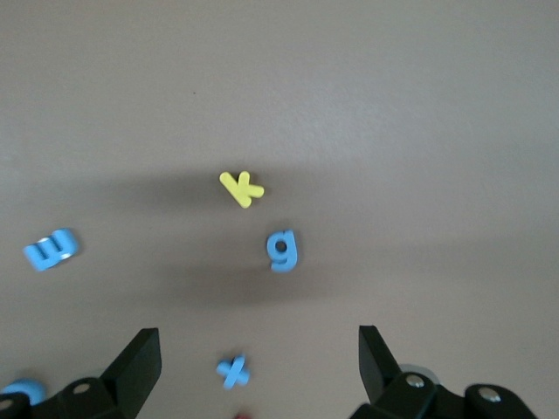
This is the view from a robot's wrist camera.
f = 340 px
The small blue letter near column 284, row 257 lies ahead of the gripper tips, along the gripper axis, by 4.6 in.
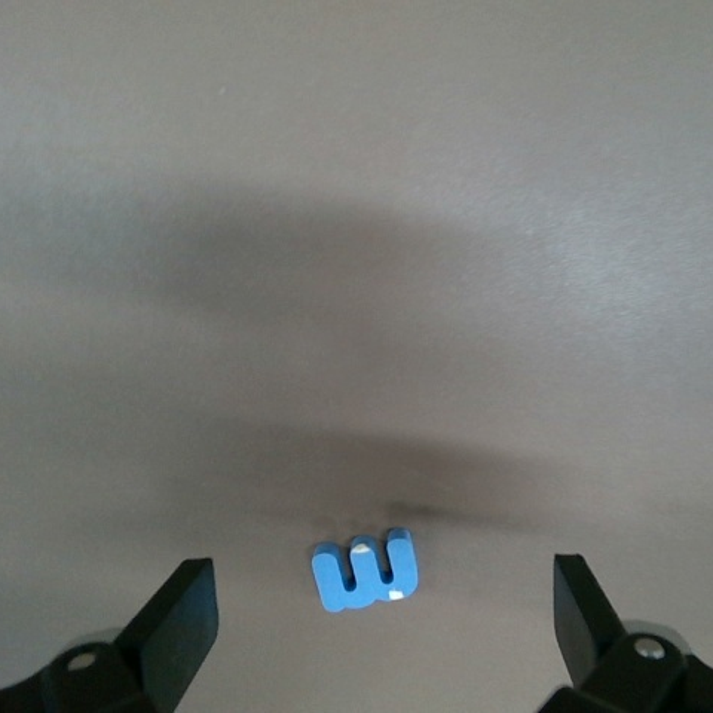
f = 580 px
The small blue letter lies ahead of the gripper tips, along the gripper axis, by 1.6 in.
